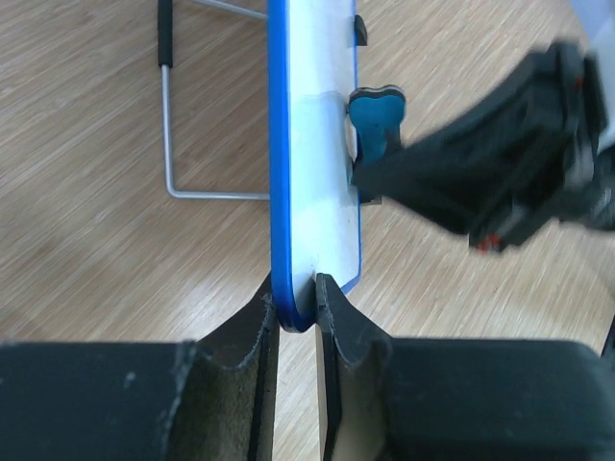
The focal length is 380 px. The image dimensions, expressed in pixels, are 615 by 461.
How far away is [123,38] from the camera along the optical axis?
0.258m

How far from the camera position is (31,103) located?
9.01 inches

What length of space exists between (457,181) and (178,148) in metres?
0.188

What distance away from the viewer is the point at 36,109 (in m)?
0.230

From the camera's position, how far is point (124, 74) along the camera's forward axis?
0.840ft

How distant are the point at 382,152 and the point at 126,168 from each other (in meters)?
0.169

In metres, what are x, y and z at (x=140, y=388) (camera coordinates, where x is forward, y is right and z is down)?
(0.031, -0.014, 0.013)

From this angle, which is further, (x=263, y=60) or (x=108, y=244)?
(x=263, y=60)

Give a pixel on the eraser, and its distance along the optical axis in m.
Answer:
(375,115), 0.228 m

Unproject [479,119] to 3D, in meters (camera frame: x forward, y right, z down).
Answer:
(0.189, 0.087, -0.057)

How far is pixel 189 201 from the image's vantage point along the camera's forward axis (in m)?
0.269

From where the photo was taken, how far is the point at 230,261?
0.913ft

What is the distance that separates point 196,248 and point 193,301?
0.037m

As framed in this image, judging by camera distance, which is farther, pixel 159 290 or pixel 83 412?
pixel 159 290

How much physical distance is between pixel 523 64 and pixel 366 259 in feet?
0.654

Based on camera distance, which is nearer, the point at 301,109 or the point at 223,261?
the point at 301,109

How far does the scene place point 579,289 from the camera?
499 millimetres

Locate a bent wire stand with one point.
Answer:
(168, 125)

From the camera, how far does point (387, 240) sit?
0.351 meters
